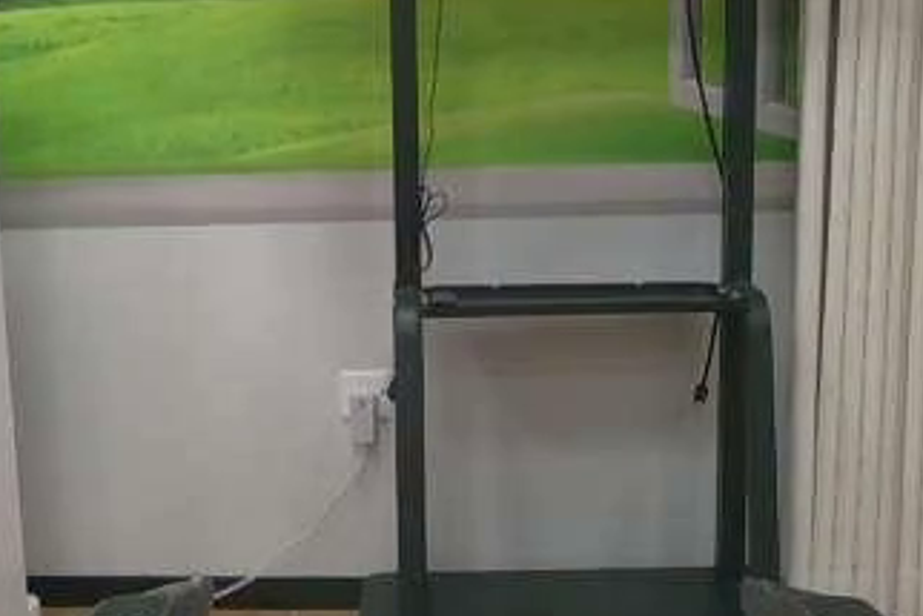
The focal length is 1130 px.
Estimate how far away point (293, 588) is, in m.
2.023
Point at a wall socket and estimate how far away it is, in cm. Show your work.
Position in the image: (365, 405)
Edges: (365, 371), (365, 445)
Apparent span = 445 - 371 = 74 px
Physical span ≈ 12.9 cm
Distance = focal length * physical span / apparent span = 1130 * 12.9 / 74 = 197.0 cm
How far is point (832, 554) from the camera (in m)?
1.802
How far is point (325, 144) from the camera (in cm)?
188.9
